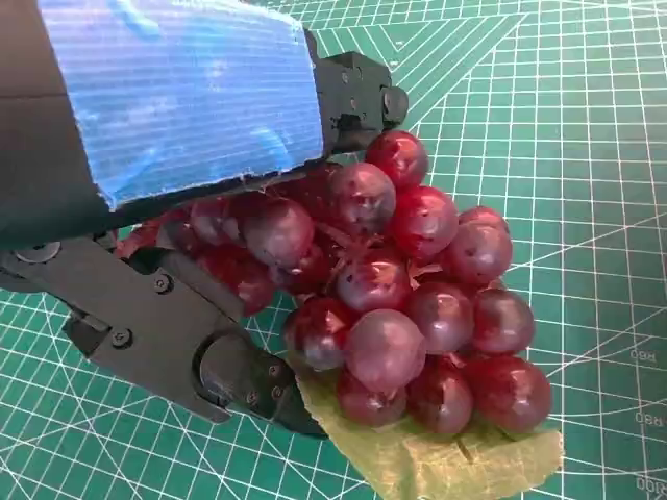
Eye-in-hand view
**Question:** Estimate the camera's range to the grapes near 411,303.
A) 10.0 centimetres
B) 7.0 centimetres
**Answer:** A)

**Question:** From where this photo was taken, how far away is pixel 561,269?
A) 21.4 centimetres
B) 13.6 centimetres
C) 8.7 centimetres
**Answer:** B)

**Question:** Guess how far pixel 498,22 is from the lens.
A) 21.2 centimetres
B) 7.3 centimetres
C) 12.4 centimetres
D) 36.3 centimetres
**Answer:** A)

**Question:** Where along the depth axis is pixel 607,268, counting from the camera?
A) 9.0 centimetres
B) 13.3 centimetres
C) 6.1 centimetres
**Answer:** B)

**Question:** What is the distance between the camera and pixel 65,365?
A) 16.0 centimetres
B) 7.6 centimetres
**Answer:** A)

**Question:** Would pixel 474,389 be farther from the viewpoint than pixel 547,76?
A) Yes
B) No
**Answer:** B)

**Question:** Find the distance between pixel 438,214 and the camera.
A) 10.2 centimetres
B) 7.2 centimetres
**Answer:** A)

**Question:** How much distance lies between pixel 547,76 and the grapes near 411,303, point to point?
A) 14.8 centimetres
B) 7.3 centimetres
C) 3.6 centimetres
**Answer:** A)

